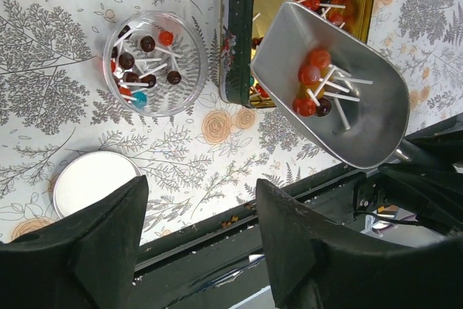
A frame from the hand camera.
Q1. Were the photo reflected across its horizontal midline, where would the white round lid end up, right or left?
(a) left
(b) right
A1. a

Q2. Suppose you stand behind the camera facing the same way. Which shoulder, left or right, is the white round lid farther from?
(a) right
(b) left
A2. a

